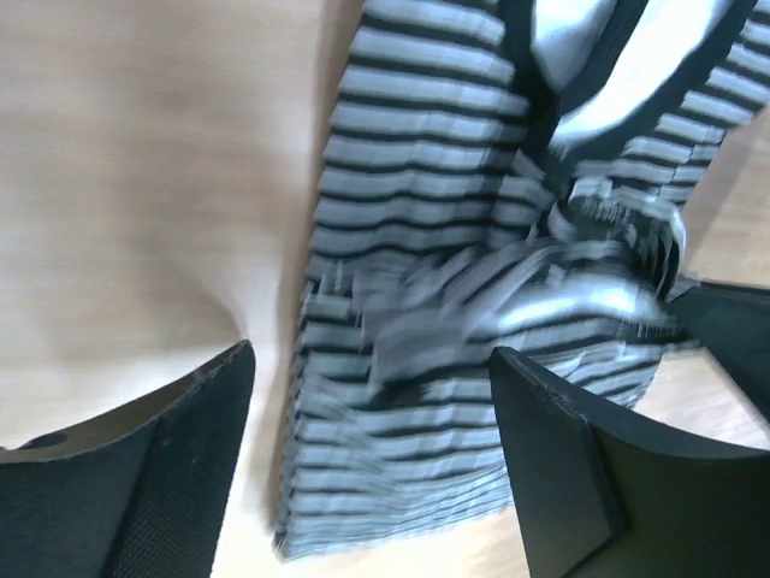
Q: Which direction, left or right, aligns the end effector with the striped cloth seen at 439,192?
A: right
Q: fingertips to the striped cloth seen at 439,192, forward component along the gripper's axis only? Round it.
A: about 4 cm
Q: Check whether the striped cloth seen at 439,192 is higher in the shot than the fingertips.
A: yes
